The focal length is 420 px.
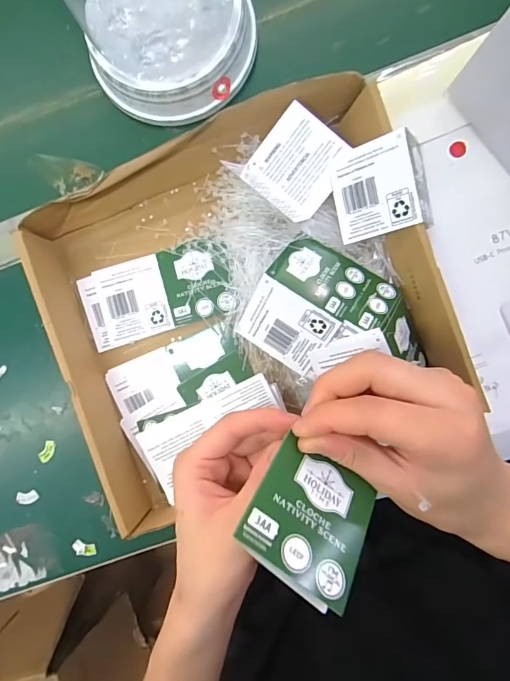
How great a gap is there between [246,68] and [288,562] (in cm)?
39.7

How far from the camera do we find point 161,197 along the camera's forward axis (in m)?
0.382

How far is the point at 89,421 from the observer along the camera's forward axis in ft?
1.125

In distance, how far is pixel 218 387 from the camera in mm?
376

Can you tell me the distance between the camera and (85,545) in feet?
1.302

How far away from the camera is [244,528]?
19.7 centimetres

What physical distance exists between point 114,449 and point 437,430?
0.272 m

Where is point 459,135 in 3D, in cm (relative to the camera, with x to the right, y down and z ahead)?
(17.8, -17.9, 36.3)

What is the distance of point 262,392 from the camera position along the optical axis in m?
0.357

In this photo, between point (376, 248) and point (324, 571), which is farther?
point (376, 248)

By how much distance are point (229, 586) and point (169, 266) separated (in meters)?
0.258

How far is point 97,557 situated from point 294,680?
206 mm

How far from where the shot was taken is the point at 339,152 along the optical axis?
1.111 feet

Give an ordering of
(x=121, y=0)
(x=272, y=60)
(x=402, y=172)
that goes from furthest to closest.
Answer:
(x=272, y=60)
(x=121, y=0)
(x=402, y=172)

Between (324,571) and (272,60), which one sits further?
(272,60)

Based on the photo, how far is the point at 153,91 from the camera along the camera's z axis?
0.357m

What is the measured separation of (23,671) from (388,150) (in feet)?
2.985

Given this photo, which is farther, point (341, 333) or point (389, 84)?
point (389, 84)

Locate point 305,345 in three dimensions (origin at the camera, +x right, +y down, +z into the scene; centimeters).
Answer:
(4.0, 0.4, 33.3)

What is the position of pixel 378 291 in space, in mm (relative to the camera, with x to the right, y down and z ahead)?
(99, -39, 337)

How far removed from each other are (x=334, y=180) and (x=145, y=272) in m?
0.183

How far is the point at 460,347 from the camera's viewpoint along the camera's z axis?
31.2 cm

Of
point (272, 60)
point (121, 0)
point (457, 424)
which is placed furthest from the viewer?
point (272, 60)
